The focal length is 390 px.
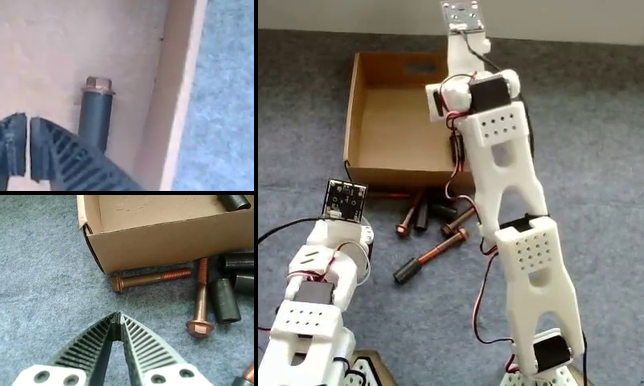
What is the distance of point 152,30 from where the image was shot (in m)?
0.251

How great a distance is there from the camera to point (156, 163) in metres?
0.197

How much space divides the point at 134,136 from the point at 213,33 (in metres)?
0.082

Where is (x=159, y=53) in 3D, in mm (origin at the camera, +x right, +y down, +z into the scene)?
(20, -27, 250)

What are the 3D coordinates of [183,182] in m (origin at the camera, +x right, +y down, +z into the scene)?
(0.033, 0.051, 0.249)

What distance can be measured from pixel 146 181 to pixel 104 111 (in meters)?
0.045

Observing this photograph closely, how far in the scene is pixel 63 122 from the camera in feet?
0.794

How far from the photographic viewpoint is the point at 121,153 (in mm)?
245

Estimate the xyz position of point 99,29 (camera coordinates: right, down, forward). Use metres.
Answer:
(-0.017, -0.042, 0.248)

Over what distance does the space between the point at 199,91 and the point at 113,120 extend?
0.185 feet

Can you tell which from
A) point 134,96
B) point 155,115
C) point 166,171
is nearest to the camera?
point 166,171

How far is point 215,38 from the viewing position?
0.254 metres

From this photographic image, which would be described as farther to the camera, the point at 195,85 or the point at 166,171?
the point at 195,85

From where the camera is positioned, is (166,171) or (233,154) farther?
(233,154)

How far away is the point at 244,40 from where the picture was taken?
0.837ft

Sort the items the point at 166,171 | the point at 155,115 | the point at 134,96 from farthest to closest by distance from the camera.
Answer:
the point at 134,96, the point at 155,115, the point at 166,171

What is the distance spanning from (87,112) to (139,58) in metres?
0.051

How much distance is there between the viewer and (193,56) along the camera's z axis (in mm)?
183

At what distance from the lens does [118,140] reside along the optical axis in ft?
0.802

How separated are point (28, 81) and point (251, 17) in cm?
14.7

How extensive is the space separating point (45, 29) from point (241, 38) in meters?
0.124

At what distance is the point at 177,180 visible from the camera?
0.249 m

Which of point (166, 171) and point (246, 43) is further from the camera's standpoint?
point (246, 43)
